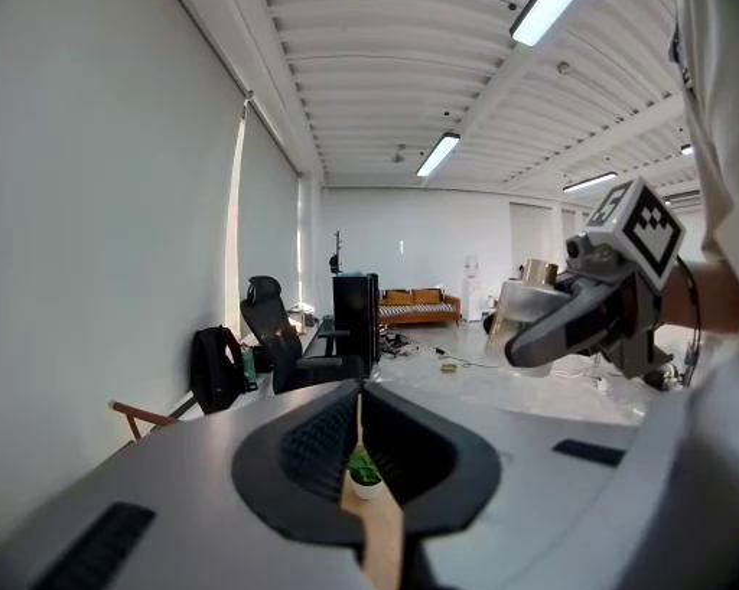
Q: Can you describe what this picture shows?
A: A wide-angle view of a bright white room shows black gripper jaws around a small potted plant in front, another hand-held gripper holding a clear vessel on the right, and office furniture with a sofa in the background.
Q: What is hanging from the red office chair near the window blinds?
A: The office chair near the blinds is black, not red, and nothing is clearly seen hanging from it.
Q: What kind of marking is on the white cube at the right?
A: The white cube has black, blocky, square-edged marker patterns on its faces.
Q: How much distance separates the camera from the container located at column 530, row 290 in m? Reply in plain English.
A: I'd say 0.15 metres.
